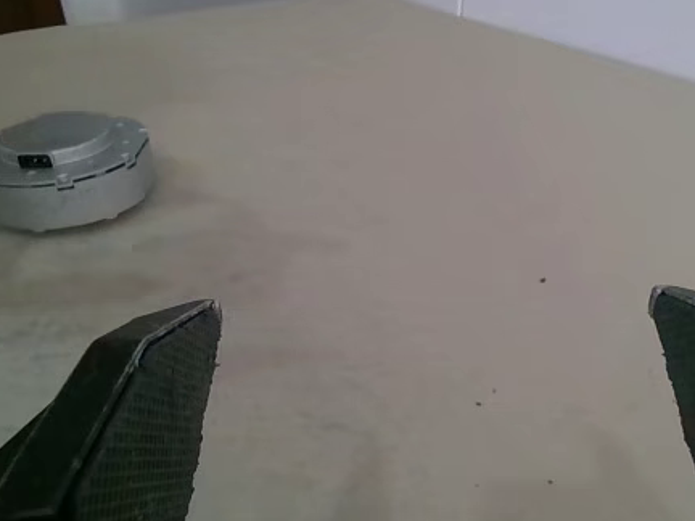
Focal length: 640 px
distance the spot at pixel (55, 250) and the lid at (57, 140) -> It's about 57mm.
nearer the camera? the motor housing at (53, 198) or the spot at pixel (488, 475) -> The spot at pixel (488, 475), I think.
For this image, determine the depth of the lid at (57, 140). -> 332mm.
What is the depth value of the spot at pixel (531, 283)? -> The camera is 293mm from the spot at pixel (531, 283).
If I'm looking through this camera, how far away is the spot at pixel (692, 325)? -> 88mm or so.
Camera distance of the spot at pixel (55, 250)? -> Around 321mm.
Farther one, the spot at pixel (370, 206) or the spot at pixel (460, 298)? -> That's the spot at pixel (370, 206).
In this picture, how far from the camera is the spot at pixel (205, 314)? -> 98mm from the camera.
